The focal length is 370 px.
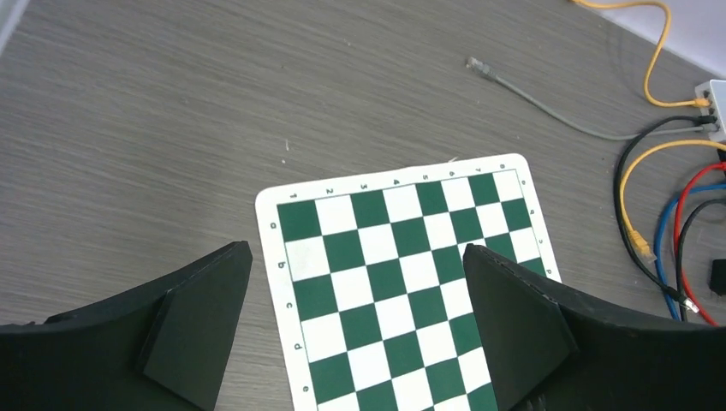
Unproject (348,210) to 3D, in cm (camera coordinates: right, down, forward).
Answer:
(-1.5, 0.4, 37.5)

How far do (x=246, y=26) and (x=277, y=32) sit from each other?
3.1 centimetres

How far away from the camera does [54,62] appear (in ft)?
1.03

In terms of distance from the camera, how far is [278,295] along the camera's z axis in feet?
1.10

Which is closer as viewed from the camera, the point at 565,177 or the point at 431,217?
the point at 431,217

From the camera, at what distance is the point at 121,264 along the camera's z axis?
0.987 feet

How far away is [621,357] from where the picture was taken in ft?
0.20

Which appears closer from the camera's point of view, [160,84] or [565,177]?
[160,84]

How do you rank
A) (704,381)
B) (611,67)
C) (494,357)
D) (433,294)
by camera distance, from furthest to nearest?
(611,67) > (433,294) > (494,357) > (704,381)

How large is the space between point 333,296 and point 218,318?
0.790 ft

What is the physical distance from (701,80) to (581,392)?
83.8cm

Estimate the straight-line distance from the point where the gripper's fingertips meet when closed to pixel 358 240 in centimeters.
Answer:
22.3

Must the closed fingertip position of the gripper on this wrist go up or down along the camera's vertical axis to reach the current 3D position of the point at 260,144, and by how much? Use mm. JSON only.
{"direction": "up", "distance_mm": 78}

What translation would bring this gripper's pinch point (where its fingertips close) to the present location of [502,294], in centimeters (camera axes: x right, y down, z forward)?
(4.5, 0.8, -3.8)

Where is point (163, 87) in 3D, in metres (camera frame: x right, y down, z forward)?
(-0.185, -0.110, 0.340)

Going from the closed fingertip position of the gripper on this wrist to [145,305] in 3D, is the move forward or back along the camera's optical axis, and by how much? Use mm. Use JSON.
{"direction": "back", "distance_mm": 67}

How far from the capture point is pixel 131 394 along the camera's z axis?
0.241 feet

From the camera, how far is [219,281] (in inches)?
4.65

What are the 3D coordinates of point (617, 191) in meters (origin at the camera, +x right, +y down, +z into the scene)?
(0.353, -0.020, 0.508)

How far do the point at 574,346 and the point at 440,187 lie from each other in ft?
1.15

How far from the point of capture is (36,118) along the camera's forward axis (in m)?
0.30

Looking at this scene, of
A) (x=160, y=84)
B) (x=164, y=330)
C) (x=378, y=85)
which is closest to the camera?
(x=164, y=330)

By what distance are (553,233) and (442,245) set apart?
0.16m

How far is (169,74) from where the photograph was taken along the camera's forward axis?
0.34 m

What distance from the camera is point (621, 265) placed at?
487 millimetres
